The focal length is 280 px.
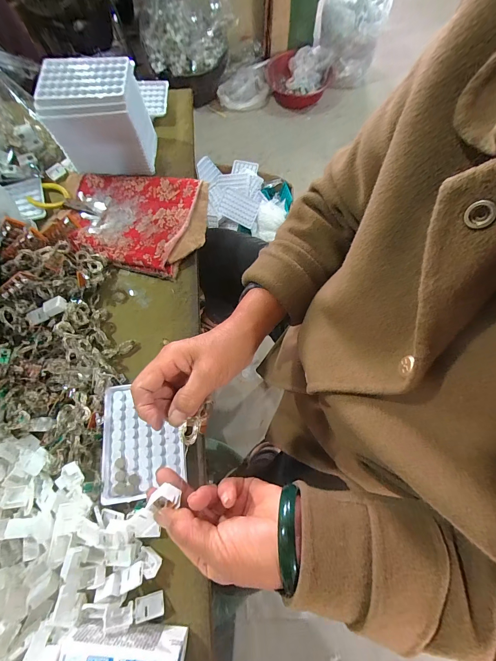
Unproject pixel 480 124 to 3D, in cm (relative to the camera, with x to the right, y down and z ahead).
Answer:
(11.9, -10.6, 14.5)

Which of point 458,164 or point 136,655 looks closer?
point 458,164

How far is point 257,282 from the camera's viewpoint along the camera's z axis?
0.299m

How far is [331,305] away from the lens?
0.255m

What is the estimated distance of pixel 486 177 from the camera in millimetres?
113

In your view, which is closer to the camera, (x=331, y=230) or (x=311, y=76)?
(x=331, y=230)

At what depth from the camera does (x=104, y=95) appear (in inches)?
15.02

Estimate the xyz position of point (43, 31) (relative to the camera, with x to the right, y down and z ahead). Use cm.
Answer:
(-81.7, -119.5, 113.4)

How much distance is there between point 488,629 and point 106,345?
0.441 meters

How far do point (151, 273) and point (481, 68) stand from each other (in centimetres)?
38.2

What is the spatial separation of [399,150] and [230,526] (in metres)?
0.285

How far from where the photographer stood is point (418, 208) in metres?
0.177

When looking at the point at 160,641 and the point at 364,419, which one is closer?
the point at 364,419

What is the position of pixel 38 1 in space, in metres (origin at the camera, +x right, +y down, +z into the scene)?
(-0.798, -1.253, 1.079)

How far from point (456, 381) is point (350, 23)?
1.899m

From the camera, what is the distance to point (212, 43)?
4.256 ft

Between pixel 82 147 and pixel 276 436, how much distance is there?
0.546 metres

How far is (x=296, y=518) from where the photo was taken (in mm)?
222

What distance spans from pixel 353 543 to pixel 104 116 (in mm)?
553

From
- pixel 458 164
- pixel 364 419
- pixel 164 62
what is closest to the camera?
pixel 458 164

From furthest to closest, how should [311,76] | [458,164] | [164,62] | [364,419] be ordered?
[311,76], [164,62], [364,419], [458,164]

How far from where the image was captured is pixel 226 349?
0.265 metres

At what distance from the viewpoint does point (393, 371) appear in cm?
21.4
